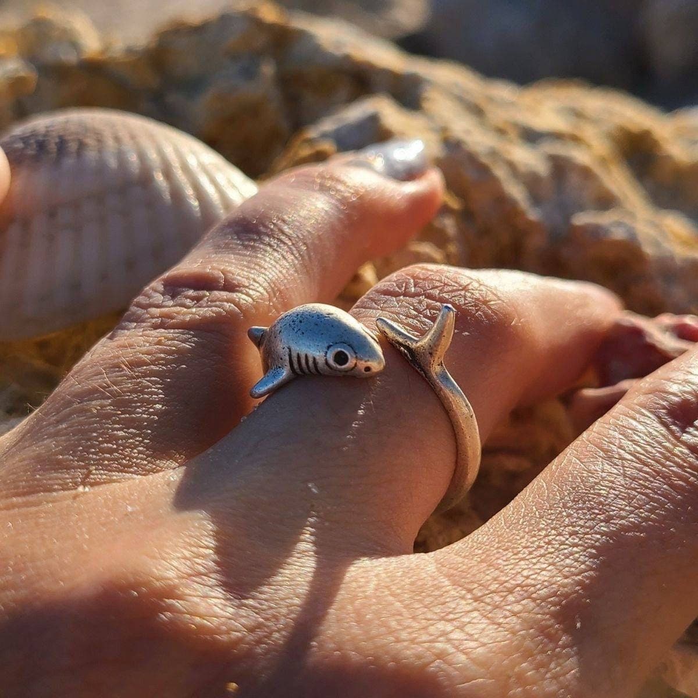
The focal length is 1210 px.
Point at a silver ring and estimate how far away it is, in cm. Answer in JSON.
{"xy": [364, 359], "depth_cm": 10.8}
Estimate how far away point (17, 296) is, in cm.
15.0
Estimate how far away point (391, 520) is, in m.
0.11
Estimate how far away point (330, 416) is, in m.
0.11
